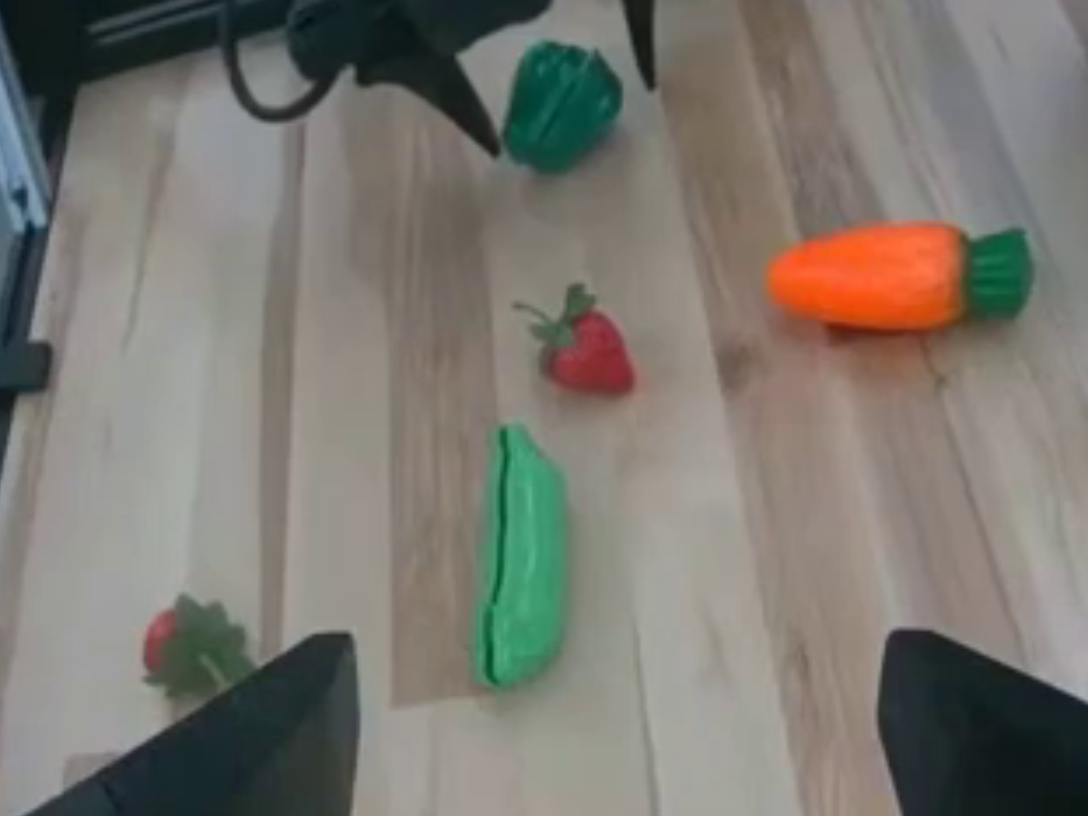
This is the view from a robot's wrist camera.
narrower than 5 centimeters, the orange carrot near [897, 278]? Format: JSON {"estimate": true}
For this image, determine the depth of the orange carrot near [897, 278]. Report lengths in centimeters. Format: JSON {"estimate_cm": 40.5}
